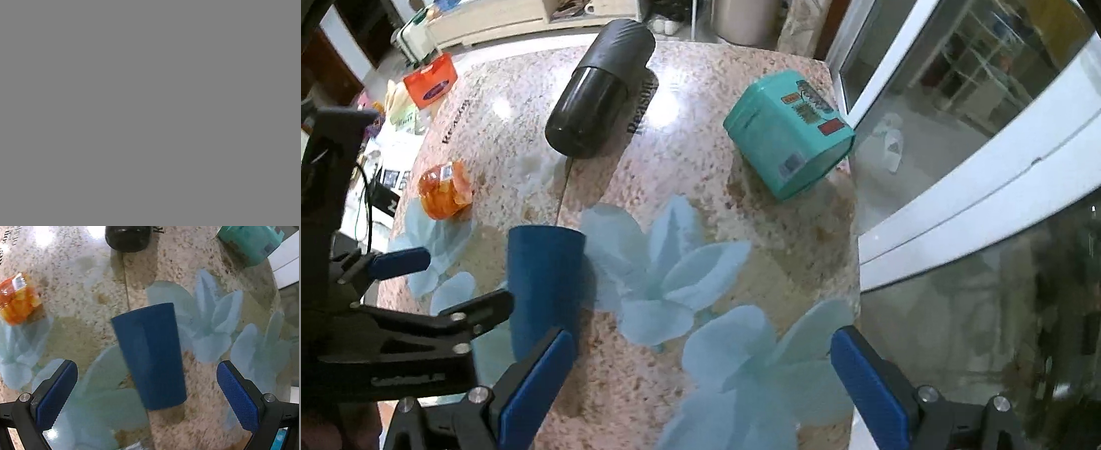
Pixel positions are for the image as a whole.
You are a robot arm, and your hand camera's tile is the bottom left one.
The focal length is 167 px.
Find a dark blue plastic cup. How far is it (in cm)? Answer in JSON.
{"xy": [152, 354], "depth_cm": 16.5}
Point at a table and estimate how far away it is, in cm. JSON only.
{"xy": [58, 242], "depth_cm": 23.8}
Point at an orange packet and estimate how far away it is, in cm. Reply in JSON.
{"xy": [16, 301], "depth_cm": 16.0}
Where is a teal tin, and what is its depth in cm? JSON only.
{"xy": [251, 233], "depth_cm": 20.9}
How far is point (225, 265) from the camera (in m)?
0.276
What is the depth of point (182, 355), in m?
0.234
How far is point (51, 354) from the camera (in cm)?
20.6
